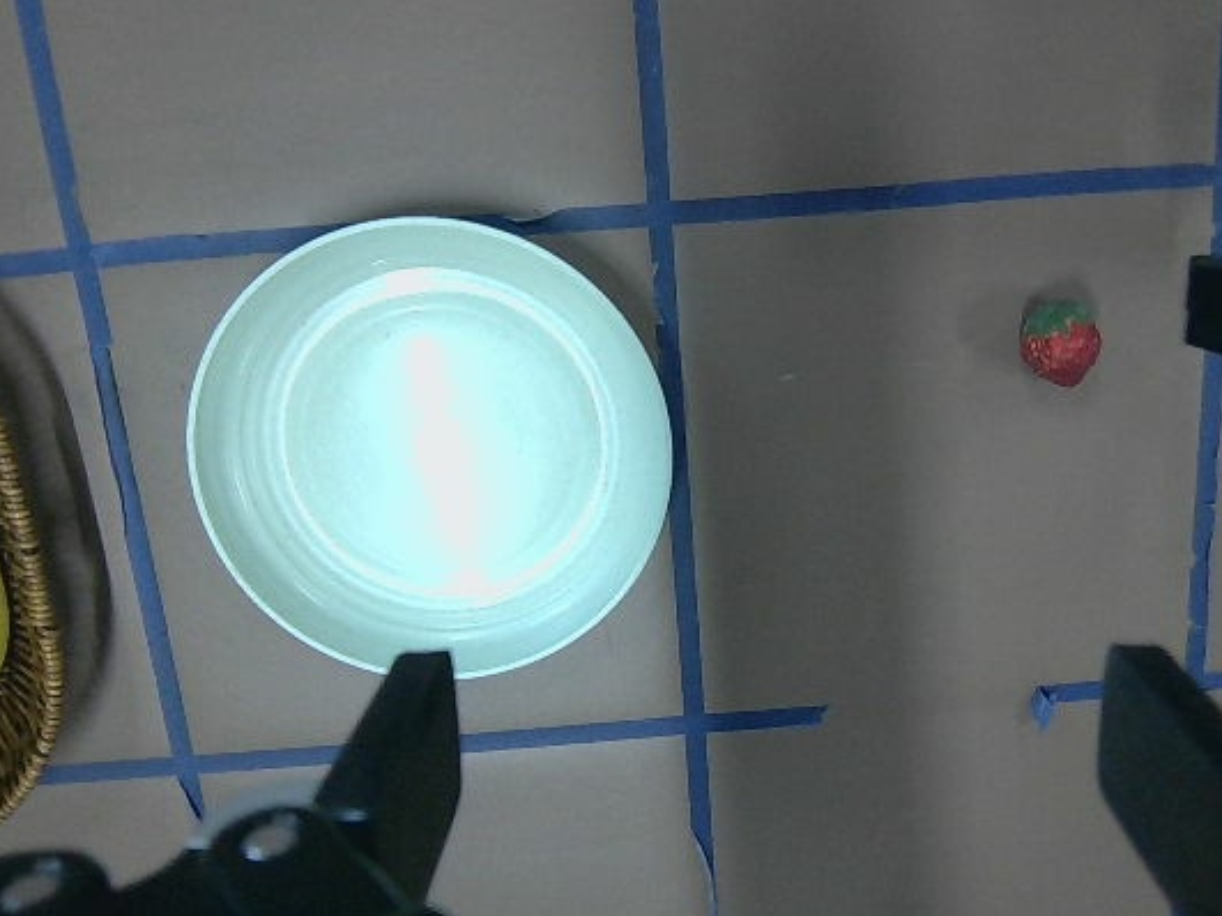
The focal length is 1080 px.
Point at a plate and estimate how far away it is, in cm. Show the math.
Position in the image: (429, 433)
Endpoints: (187, 447), (670, 447)
Size in pixels = 670 - 187 = 483 px
Real size ≈ 19.8 cm
Distance = focal length · real size / size in pixels = 1080 · 19.8 / 483 = 44.3 cm
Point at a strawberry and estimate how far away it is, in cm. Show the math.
Position in the image: (1057, 334)
Endpoints: (1060, 302), (1060, 385)
Size in pixels = 385 - 302 = 83 px
Real size ≈ 3.4 cm
Distance = focal length · real size / size in pixels = 1080 · 3.4 / 83 = 44.2 cm
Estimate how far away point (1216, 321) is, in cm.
34.3
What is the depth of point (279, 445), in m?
0.454
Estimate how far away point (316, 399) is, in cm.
45.1
